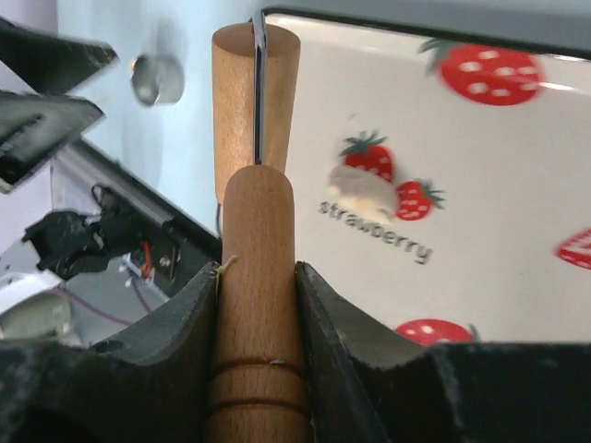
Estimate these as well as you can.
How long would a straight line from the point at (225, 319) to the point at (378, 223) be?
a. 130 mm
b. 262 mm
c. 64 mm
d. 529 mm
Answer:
b
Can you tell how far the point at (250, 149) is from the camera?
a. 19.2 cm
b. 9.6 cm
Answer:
a
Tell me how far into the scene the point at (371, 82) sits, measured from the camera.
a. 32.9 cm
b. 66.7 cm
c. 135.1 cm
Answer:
a
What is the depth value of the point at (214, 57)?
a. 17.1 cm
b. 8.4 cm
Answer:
a
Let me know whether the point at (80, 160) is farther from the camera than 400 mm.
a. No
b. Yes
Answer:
b
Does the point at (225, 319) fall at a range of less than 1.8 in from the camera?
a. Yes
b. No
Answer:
b
